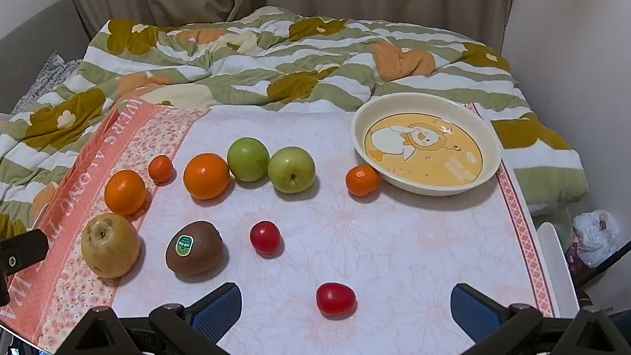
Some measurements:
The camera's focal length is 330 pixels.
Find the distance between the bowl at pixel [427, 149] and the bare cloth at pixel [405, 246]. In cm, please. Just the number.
16
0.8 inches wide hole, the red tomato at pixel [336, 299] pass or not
no
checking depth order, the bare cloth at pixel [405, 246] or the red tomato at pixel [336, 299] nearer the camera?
red tomato
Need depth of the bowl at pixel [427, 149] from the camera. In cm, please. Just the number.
43
